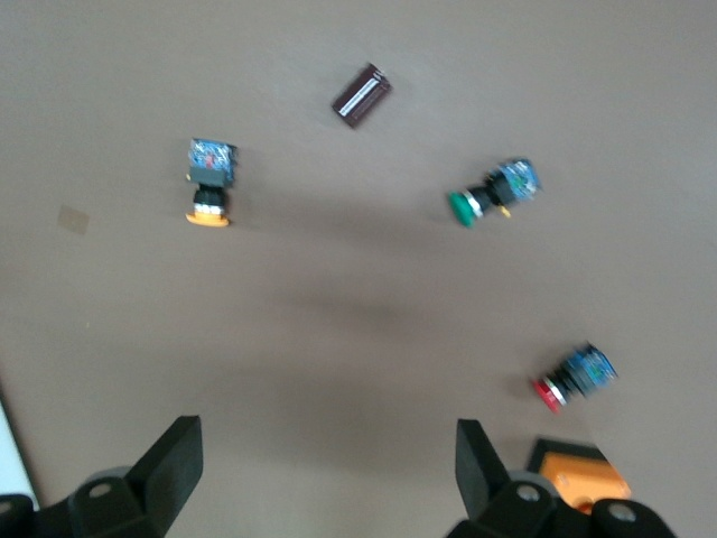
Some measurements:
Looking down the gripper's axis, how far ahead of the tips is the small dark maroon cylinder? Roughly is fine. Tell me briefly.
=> 24 cm in the pointing direction.
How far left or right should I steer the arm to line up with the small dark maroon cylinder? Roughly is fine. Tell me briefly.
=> Best guess: 2 cm right.
